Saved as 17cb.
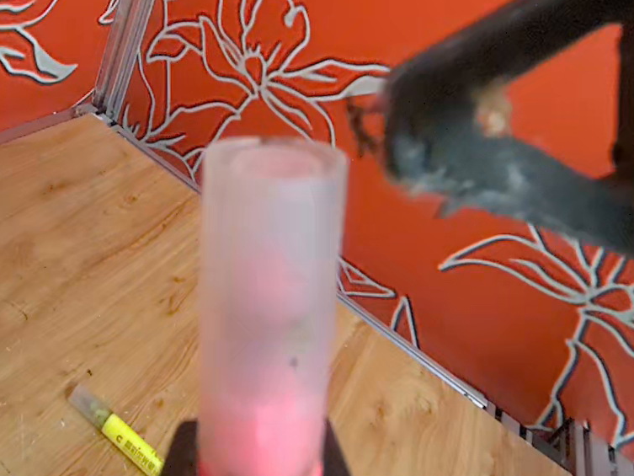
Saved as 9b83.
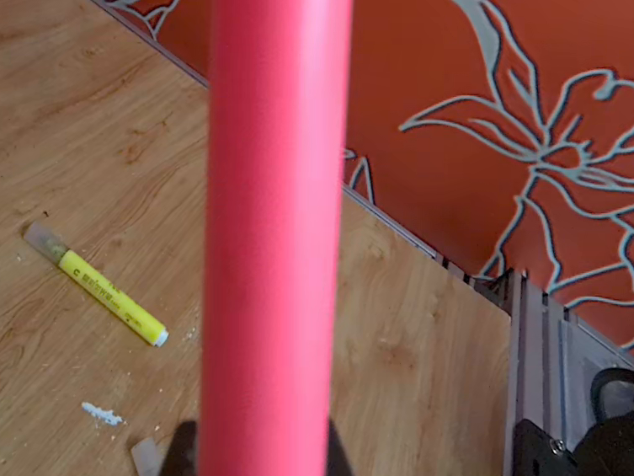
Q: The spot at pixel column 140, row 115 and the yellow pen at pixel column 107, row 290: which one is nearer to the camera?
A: The yellow pen at pixel column 107, row 290
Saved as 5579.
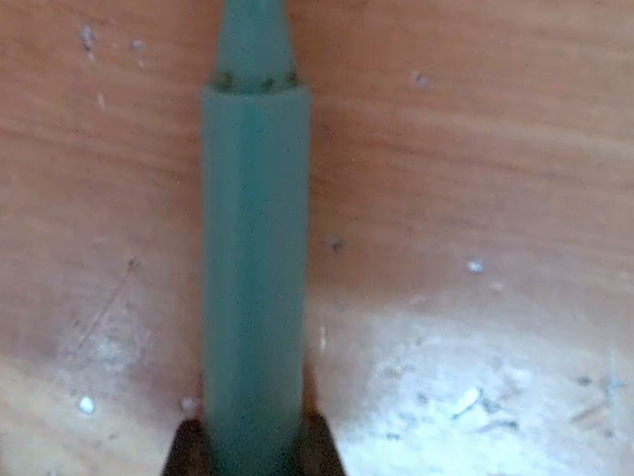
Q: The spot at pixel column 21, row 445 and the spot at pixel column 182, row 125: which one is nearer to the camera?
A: The spot at pixel column 182, row 125
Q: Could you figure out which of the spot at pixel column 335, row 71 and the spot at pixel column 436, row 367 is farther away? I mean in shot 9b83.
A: The spot at pixel column 436, row 367
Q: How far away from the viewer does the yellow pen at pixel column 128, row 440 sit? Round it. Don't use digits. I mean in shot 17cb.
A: Forty-five centimetres
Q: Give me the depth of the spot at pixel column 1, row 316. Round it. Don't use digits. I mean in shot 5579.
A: Ten centimetres
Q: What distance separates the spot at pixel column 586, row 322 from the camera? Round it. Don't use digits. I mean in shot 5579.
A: Ten centimetres
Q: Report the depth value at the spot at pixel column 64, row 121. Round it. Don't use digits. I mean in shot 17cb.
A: Seventy-three centimetres
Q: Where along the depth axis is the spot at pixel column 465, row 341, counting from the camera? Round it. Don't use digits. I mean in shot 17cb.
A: Seventy-eight centimetres
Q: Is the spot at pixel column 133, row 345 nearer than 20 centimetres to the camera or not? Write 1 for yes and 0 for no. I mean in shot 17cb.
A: 0
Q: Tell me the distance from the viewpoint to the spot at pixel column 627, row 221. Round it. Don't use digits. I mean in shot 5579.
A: Nine centimetres
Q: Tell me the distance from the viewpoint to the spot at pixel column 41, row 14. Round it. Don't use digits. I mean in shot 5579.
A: Eight centimetres
